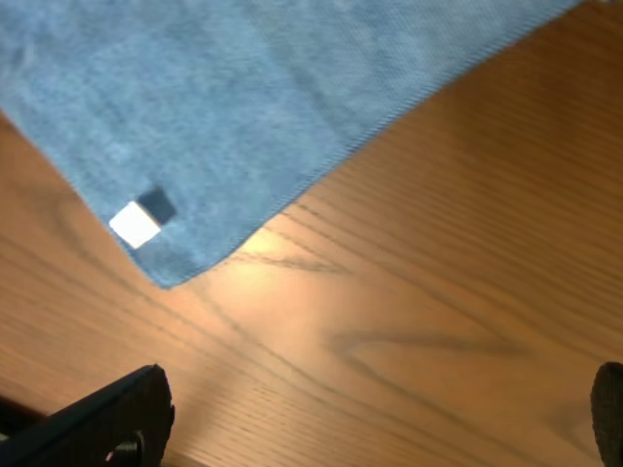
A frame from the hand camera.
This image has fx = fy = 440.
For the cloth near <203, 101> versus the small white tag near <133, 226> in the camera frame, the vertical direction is up.
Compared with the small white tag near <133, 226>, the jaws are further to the right in the image.
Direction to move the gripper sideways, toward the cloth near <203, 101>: left.
